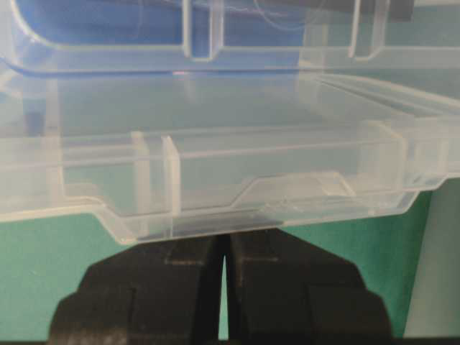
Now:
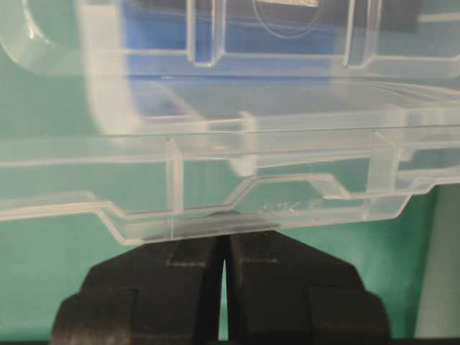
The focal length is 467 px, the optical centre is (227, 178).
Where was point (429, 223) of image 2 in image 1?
[413, 250]
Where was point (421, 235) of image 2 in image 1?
[404, 264]
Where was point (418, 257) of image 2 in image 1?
[401, 289]
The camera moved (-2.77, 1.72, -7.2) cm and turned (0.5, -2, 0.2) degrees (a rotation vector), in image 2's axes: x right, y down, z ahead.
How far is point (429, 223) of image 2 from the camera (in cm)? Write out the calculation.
Same point in image 1: (413, 250)
Lens distortion: small
With the camera's turn undone = (413, 250) rotated by (-0.5, 2, -0.2) degrees = (433, 255)
Parallax in y = 255 − 223 = 32 px
Pixels from centre = 255 − 178 = 77 px
Depth = (focal length × move down − pixels from centre × move ahead) ÷ parallax = (467 × 1.72 − 77 × (-7.2)) ÷ 32 = (803.24 − (-554.4)) ÷ 32 = 1357.64 ÷ 32 = 42.4 cm
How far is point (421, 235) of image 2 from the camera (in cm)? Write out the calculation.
Same point in image 1: (404, 264)
Lens distortion: small
With the camera's turn undone = (404, 264) rotated by (-0.5, 2, -0.2) degrees = (424, 269)
Parallax in y = 269 − 235 = 34 px
Pixels from centre = 269 − 178 = 91 px
Depth = (focal length × move down − pixels from centre × move ahead) ÷ parallax = (467 × 1.72 − 91 × (-7.2)) ÷ 34 = (803.24 − (-655.2)) ÷ 34 = 1458.44 ÷ 34 = 42.9 cm
